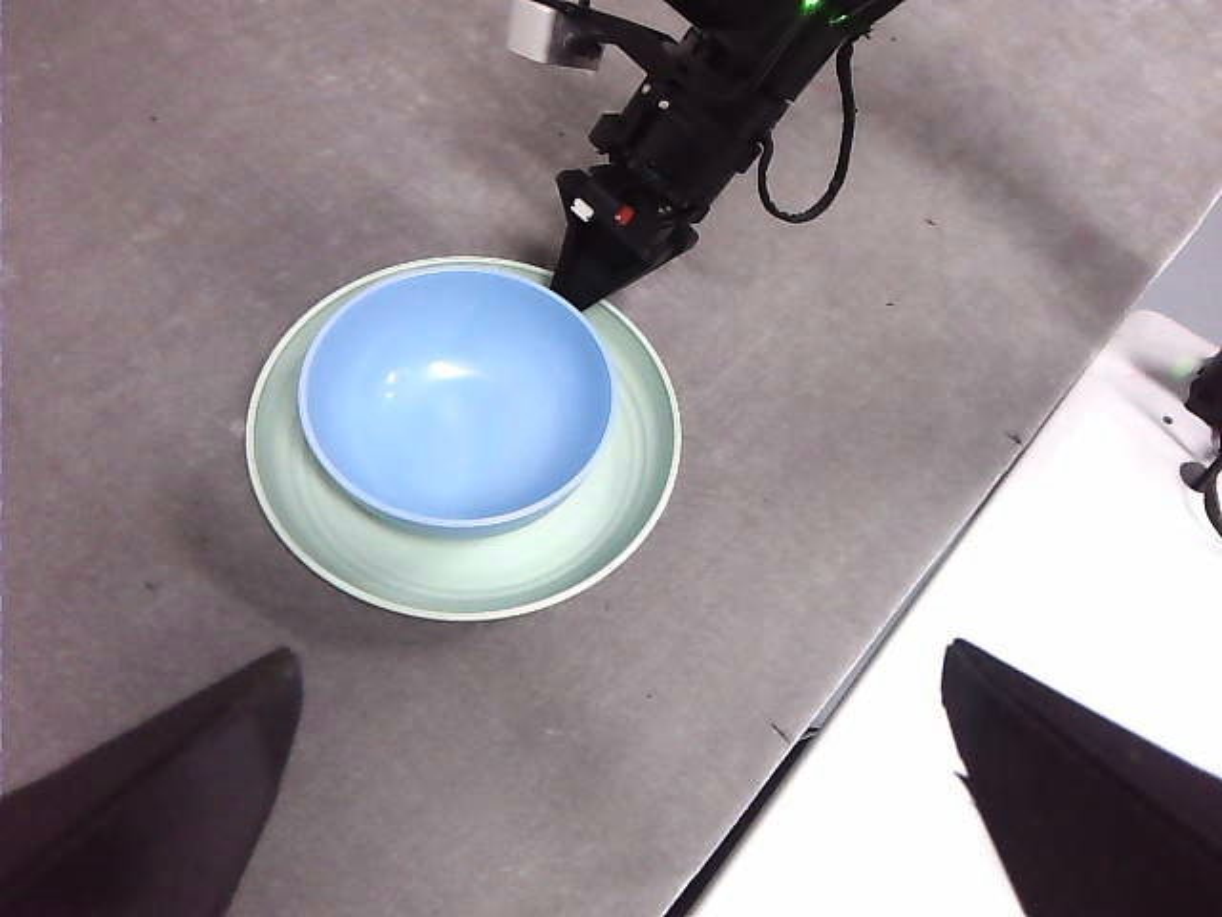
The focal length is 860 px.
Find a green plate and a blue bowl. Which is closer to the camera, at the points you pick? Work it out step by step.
Green plate: pixel (531, 568), depth ≈ 39.9 cm
Blue bowl: pixel (455, 396), depth ≈ 44.0 cm
Compare the depths: 39.9 < 44.0
Answer: green plate
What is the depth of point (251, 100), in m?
0.530
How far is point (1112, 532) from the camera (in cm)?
45.5
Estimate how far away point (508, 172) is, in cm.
52.8
